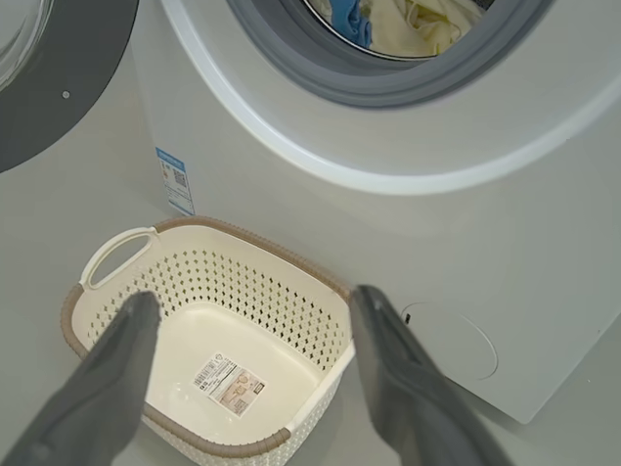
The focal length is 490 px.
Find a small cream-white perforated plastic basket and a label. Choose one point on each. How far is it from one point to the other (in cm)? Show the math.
Small cream-white perforated plastic basket: pixel (254, 336), depth ≈ 63.5 cm
Label: pixel (224, 380), depth ≈ 59.2 cm
Gap across the image ≈ 5.8 cm
Depth gap = 63.5 - 59.2 = 4.3 cm
Straight-line distance = sqrt(gap across the image^2 + depth gap^2) = sqrt(5.8^2 + 4.3^2) = 7.2 cm
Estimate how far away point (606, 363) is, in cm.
58.8
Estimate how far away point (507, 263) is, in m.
0.407
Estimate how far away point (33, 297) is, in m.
0.712
